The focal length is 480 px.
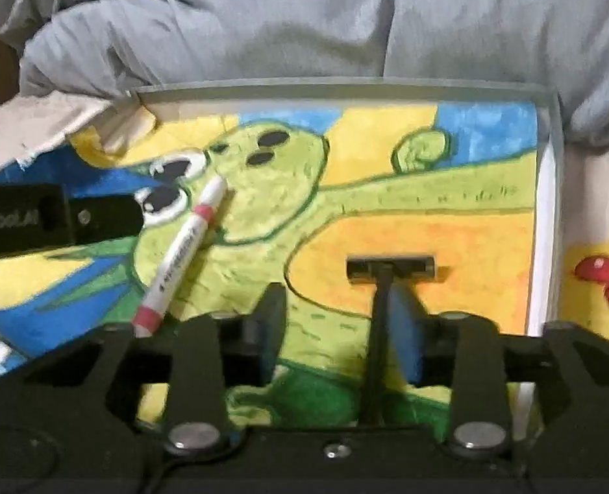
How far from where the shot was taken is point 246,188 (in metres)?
0.297

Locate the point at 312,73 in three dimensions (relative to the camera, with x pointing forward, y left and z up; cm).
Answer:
(33.0, -0.5, 12.3)

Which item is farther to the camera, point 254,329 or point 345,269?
point 345,269

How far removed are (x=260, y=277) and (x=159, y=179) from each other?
0.142 m

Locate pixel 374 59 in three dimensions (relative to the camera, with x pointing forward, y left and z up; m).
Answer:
(0.303, -0.046, 0.124)

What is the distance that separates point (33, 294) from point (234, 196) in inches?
5.52

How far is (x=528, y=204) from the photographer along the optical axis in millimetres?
228

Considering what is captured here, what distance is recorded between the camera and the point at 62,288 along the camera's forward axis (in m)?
0.259

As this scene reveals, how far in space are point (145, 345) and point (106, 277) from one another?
7.47 inches

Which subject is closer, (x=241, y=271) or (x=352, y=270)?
(x=352, y=270)

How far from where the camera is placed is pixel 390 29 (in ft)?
0.955

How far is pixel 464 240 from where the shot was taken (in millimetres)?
222

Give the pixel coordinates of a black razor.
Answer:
[388, 272]

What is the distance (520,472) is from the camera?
2.07 inches

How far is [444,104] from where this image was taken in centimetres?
29.3

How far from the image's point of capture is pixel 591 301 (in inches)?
6.88

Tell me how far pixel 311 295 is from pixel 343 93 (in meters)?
0.168

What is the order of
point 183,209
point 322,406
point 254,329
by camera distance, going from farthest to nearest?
point 183,209 > point 322,406 > point 254,329

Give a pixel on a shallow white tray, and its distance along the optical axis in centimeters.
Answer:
(550,178), 21.7 centimeters
